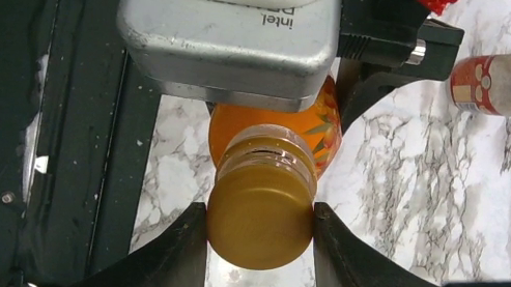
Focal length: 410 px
I need to move sideways to line up with the bottle near <500, 85>, and the move is 19.9cm to the right.
Depth-wise, along the approach, the bottle near <500, 85> lies in front of the fingers by 19.0cm.
